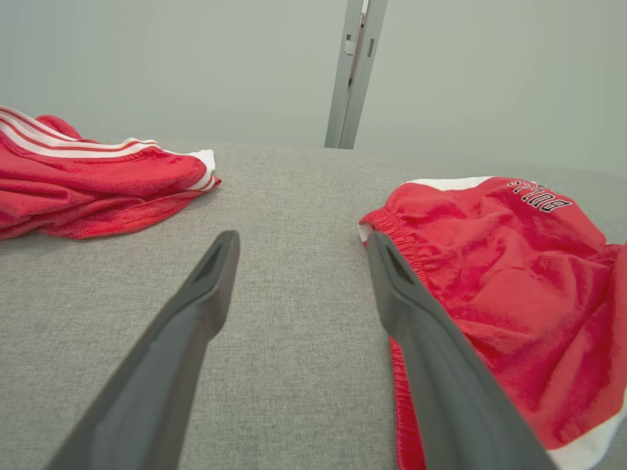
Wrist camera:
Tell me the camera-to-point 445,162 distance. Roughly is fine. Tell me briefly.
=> It's 20 inches away.
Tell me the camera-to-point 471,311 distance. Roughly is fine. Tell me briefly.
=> It's 8 inches away.
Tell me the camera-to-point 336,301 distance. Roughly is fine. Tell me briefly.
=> It's 9 inches away.
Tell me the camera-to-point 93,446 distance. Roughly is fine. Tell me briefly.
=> It's 2 inches away.
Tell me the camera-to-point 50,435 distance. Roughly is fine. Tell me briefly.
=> It's 6 inches away.
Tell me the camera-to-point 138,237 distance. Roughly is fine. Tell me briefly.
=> It's 10 inches away.
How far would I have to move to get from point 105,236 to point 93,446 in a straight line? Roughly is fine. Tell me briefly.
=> 10 inches
